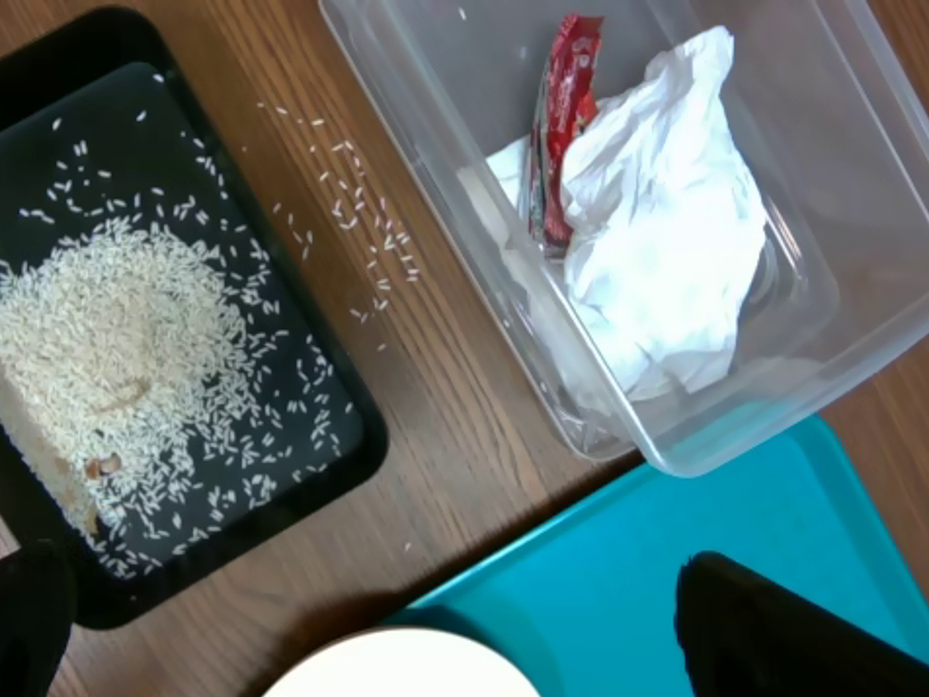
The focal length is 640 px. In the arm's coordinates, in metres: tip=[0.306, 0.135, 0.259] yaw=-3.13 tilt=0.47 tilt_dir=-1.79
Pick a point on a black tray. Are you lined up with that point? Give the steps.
Black tray: at (88, 71)
Spot straight below the gripper: (325, 415)
Gap right in the image ≈ -0.129 m
Gap up in the image ≈ 0.186 m
Image right, in the arm's axes = (cos(yaw), sin(yaw)) = (cos(-3.13), sin(-3.13)) = (-1.000, -0.012)
Image up, in the arm's axes = (-sin(yaw), cos(yaw)) = (0.012, -1.000)
Move = gap right · image right + gap up · image up = -0.129 · (-1.000, -0.012) + 0.186 · (0.012, -1.000) = (0.131, -0.184) m
Goal = tip + move = (0.306, 0.135) + (0.131, -0.184) = (0.437, -0.049) m
Distance to move = √(0.131² + (-0.184)²) = 0.226 m
Lined up (within 0.02 m)? 0.226 ≥ 0.02, so no
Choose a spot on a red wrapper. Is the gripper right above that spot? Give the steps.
Red wrapper: at (565, 104)
Spot straight below the gripper: (325, 415)
Gap right in the image ≈ 0.127 m
Gap up in the image ≈ 0.170 m
Image right, in the arm's axes = (cos(yaw), sin(yaw)) = (cos(-3.13), sin(-3.13)) = (-1.000, -0.012)
Image up, in the arm's axes = (-sin(yaw), cos(yaw)) = (0.012, -1.000)
Move = gap right · image right + gap up · image up = 0.127 · (-1.000, -0.012) + 0.170 · (0.012, -1.000) = (-0.125, -0.172) m
Goal = tip + move = (0.306, 0.135) + (-0.125, -0.172) = (0.181, -0.037) m
Distance to move = √((-0.125)² + (-0.172)²) = 0.213 m
Lined up (within 0.02 m)? 0.213 ≥ 0.02, so no
